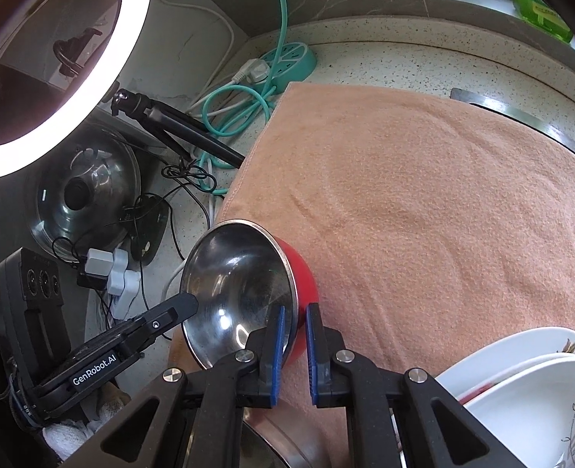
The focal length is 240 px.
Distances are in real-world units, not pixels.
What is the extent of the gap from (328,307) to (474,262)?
0.355 ft

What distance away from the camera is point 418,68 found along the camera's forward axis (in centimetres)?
21.0

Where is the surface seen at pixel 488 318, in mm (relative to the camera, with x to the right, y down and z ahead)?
(127, 51, 101)

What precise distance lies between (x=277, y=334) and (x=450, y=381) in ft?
0.328

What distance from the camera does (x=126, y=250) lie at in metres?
0.417

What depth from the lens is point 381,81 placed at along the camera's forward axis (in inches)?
9.17

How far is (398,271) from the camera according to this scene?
0.143m

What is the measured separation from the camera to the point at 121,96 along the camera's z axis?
17.9cm

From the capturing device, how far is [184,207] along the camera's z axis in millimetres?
357

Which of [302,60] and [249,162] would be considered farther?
[302,60]

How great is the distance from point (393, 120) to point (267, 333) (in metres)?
0.192

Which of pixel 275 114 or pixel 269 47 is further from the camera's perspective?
pixel 269 47

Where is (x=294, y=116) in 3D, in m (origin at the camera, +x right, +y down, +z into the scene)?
(0.007, -0.125, 0.229)

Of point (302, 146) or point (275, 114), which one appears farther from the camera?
point (275, 114)

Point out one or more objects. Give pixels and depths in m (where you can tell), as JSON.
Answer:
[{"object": "bowl", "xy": [236, 274], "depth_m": 0.181}, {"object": "pot lid", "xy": [84, 205]}, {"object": "towel", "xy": [427, 194], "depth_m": 0.145}, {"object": "steel basin", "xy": [274, 450], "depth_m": 0.082}, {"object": "green power strip", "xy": [289, 60], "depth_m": 0.289}]

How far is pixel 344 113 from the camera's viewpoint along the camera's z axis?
20.3 centimetres

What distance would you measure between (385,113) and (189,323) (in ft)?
0.798

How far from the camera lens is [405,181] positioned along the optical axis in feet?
0.513
